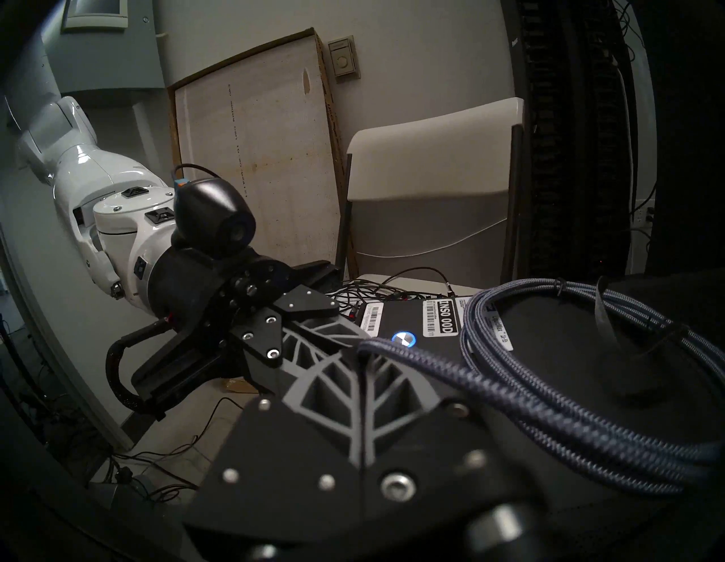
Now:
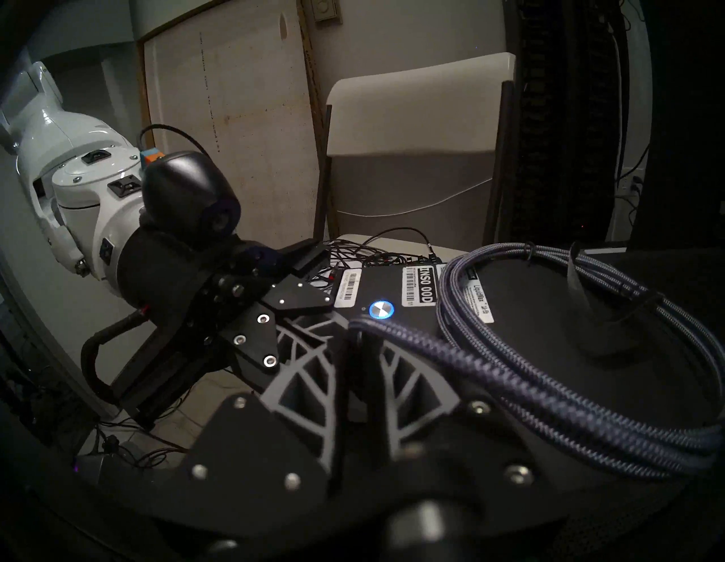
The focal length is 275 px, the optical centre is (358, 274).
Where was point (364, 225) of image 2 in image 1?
[383, 265]
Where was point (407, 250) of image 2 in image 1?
[426, 289]
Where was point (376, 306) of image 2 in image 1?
[398, 337]
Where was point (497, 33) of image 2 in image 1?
[506, 79]
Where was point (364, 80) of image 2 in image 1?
[381, 131]
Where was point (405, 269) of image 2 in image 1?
[425, 302]
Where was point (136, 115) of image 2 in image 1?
[167, 159]
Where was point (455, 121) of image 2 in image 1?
[468, 166]
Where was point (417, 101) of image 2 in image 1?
[431, 149]
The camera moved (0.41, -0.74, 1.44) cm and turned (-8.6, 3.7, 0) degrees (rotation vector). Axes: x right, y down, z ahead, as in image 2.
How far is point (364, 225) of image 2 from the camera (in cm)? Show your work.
Same point in image 1: (383, 265)
Lens distortion: small
Without the rotation = (383, 265) rotated by (8.6, -3.7, 0) degrees = (365, 223)
Shift in y = 223 - 225 = -2 px, too small to triangulate
Depth ≈ 108.7 cm
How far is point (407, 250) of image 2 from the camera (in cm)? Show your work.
Same point in image 1: (426, 289)
Lens distortion: small
Without the rotation = (426, 289) rotated by (8.6, -3.7, 0) degrees = (408, 248)
Shift in y = 248 - 250 = -2 px, too small to triangulate
Depth ≈ 71.9 cm
